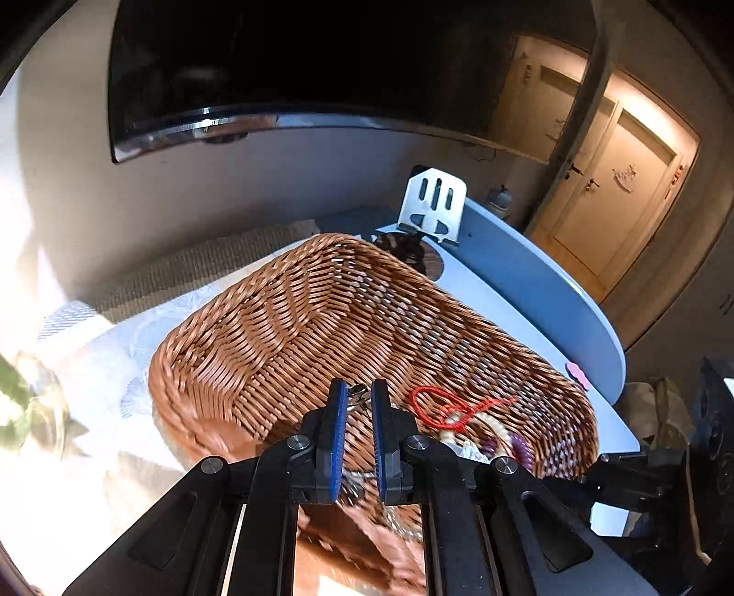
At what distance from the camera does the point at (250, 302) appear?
Roughly 171 millimetres.
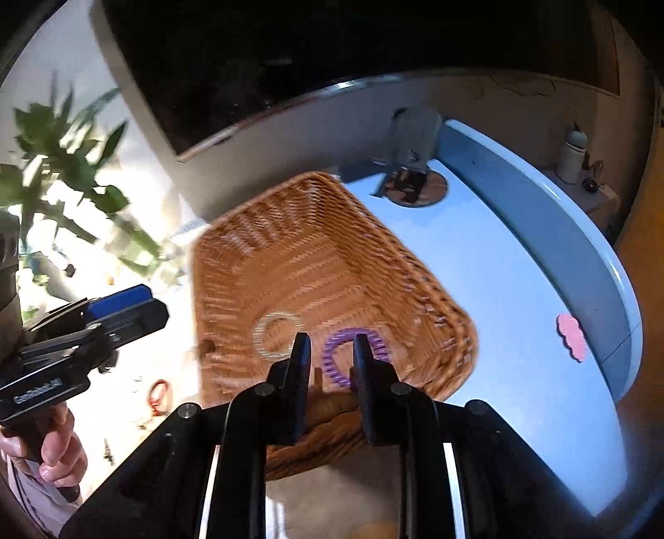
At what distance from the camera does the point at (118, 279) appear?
Roughly 453 millimetres.
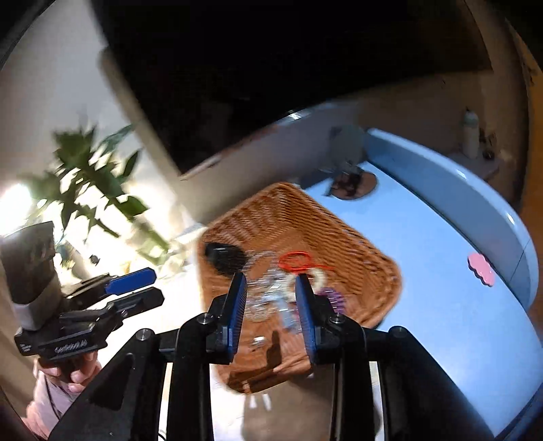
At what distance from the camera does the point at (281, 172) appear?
Roughly 476 millimetres.
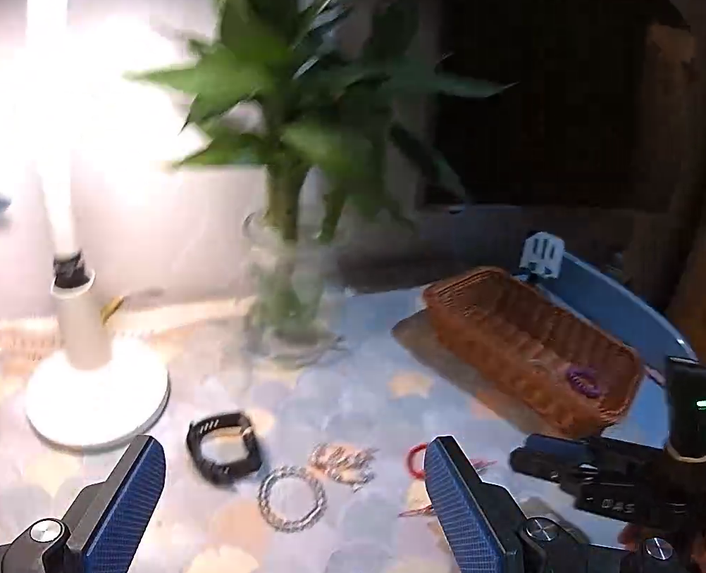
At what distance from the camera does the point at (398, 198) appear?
Roughly 629 millimetres.
